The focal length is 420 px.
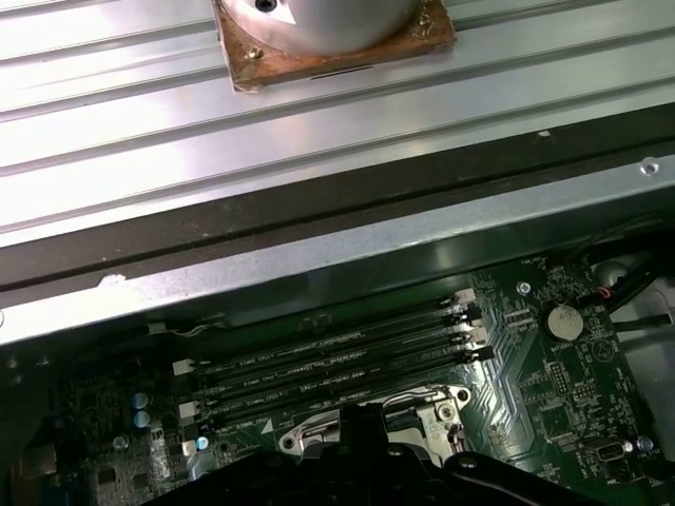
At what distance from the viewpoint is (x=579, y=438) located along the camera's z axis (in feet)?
0.727

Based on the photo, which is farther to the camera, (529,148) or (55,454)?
(55,454)

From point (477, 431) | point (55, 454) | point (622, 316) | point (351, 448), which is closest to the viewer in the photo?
point (351, 448)

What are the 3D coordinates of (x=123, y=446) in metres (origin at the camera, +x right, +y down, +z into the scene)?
(-0.108, 0.095, 0.210)

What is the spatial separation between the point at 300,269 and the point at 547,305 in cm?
20.1

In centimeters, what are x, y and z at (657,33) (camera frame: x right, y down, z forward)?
(23.7, -16.6, 30.5)

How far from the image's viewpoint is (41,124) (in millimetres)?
274

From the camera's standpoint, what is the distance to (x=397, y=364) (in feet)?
0.737

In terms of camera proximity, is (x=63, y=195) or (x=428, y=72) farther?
(x=428, y=72)

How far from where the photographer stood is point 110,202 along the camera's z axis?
0.261 m

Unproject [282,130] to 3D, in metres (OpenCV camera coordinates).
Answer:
(-0.036, -0.086, 0.279)

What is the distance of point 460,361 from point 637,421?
10.3cm

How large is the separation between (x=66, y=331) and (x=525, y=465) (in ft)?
0.741

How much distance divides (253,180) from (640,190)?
21.9cm

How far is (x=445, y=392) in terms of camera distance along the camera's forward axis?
8.68 inches

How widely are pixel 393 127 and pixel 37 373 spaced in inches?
9.41

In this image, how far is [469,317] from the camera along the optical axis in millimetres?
219

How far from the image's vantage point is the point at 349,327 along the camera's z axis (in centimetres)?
22.9

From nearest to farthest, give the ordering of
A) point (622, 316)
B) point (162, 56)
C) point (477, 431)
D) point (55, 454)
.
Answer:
point (55, 454)
point (477, 431)
point (622, 316)
point (162, 56)

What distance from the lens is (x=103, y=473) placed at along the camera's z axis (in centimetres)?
20.7

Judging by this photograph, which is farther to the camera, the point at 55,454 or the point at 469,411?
the point at 469,411

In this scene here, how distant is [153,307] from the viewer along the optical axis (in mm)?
81

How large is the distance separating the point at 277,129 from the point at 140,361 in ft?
0.544
